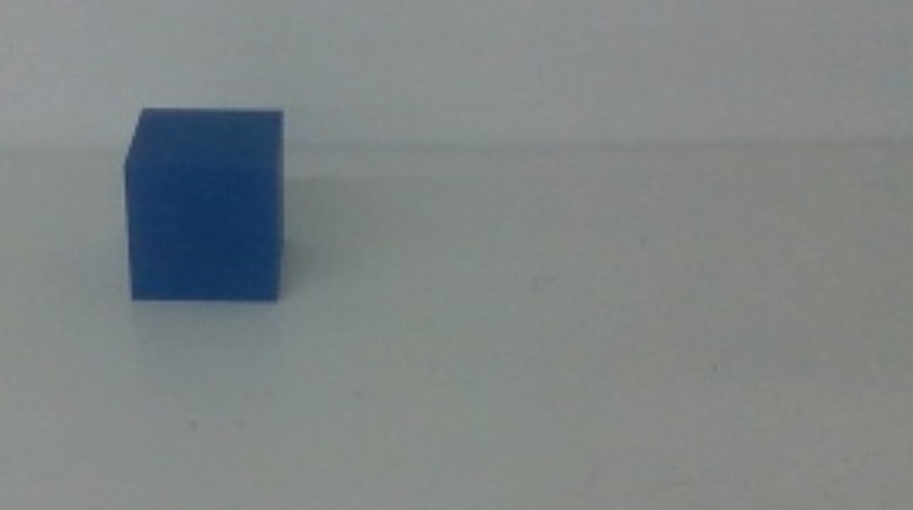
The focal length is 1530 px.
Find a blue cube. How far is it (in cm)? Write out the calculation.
Location: (207, 153)
Endpoints: (204, 113), (204, 298)
Size in pixels = 298 − 113 = 185 px
Physical size ≈ 6.6 cm
Depth = focal length × physical size / size in pixels = 1530 × 6.6 / 185 = 54.6 cm
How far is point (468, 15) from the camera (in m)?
0.63
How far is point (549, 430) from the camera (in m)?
0.46
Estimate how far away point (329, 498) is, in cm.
43.2
